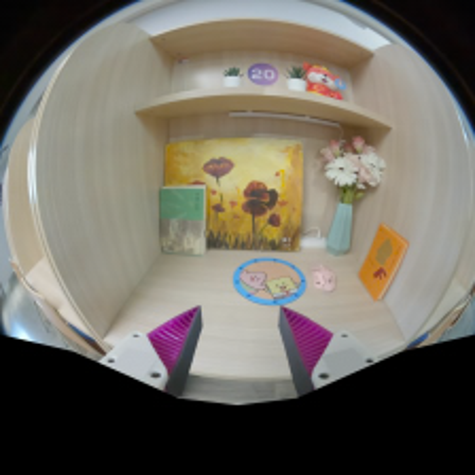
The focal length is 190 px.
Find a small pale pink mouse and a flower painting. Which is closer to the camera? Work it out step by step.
Small pale pink mouse: at (323, 278), depth ≈ 47.5 cm
Flower painting: at (234, 191), depth ≈ 62.4 cm
Depths: 47.5 < 62.4
Answer: small pale pink mouse
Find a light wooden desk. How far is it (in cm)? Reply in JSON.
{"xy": [223, 304], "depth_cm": 44.3}
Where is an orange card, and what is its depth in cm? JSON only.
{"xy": [382, 259], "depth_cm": 39.6}
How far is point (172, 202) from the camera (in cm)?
61.4
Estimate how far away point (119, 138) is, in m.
0.34
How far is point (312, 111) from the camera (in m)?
0.43
